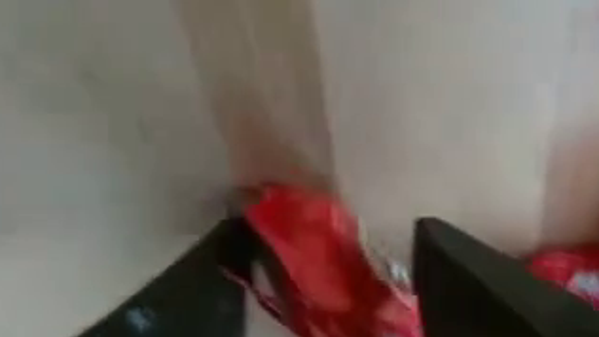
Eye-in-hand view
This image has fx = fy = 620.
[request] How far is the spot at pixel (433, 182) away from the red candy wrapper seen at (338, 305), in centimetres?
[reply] approximately 3.3 cm
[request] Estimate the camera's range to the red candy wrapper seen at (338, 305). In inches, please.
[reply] approximately 4.2 in
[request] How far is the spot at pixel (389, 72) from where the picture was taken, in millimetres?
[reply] approximately 104 mm
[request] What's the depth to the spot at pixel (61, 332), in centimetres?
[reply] approximately 12.1 cm
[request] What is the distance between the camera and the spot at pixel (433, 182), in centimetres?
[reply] approximately 12.3 cm
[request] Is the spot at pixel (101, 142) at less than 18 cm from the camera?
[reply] yes
